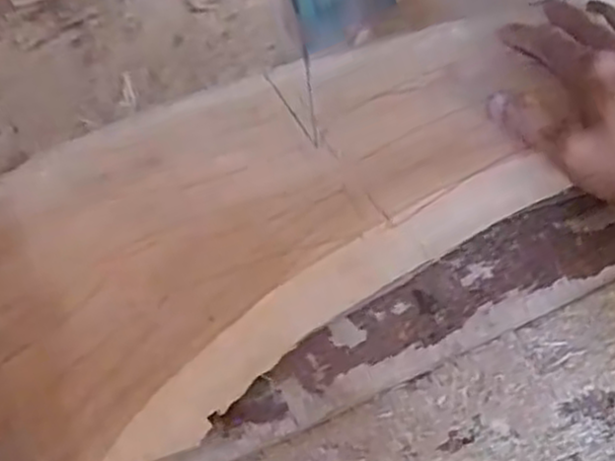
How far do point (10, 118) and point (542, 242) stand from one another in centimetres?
35.0

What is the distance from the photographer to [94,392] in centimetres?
37.5

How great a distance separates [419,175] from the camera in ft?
1.479

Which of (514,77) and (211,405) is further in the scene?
(514,77)

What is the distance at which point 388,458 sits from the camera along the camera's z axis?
1.241ft

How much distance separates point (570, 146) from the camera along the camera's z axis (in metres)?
0.428

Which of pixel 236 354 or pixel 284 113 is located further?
pixel 284 113

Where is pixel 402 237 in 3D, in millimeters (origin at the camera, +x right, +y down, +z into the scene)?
(54, 4, 426)

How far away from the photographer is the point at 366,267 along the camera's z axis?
0.415m

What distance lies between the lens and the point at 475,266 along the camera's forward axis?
44.1 cm

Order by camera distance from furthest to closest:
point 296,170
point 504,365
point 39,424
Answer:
point 296,170
point 504,365
point 39,424

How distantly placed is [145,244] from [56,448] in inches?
4.61

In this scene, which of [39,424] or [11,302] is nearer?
[39,424]

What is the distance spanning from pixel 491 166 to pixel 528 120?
38 millimetres

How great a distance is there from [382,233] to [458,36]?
0.552 ft

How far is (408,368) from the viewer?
0.404 metres

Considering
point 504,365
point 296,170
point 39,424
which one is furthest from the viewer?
point 296,170

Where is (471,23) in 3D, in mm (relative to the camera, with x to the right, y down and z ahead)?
(113, -139, 525)

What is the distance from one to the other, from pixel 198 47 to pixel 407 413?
12.45 inches

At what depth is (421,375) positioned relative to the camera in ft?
1.321

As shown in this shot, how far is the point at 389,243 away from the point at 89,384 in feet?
0.562

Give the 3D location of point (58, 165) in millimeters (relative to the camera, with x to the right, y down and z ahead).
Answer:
(-139, -34, 474)

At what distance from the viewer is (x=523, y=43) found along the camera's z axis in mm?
488
